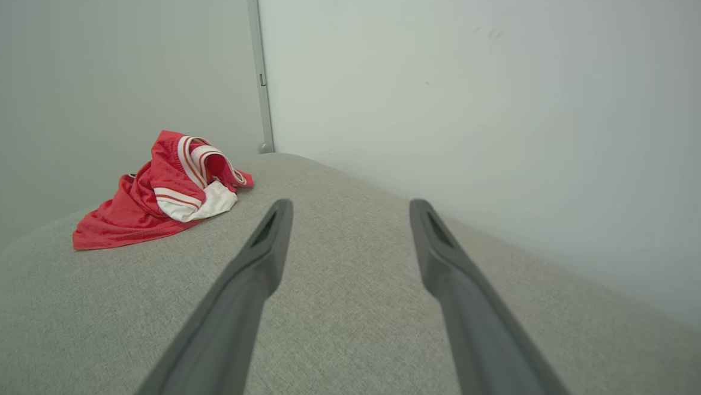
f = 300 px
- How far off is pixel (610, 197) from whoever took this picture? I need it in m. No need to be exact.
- 0.44m
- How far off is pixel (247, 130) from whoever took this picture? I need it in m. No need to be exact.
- 0.94m
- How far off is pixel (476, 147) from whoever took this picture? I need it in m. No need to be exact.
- 0.55m
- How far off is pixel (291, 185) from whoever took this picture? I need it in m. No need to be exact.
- 0.51m
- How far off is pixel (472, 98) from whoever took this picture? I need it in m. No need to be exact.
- 0.52m
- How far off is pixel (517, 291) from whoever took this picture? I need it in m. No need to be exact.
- 0.32m
